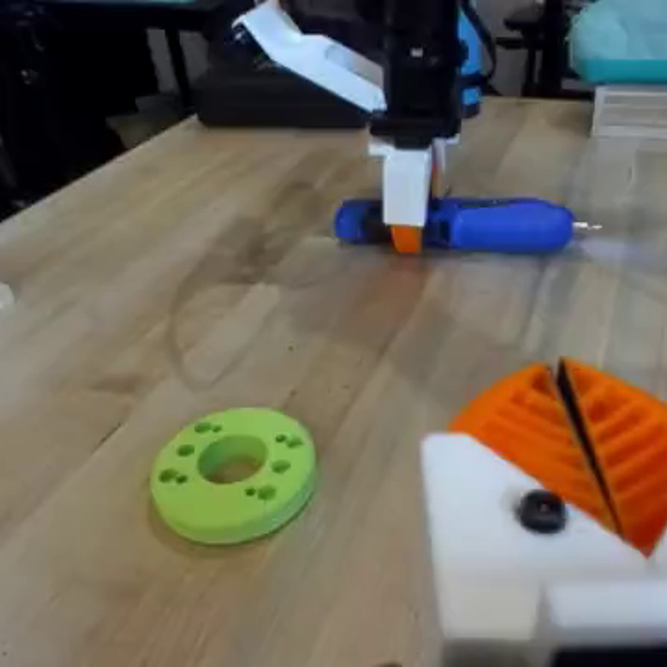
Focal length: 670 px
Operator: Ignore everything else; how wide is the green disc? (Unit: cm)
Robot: 8.6
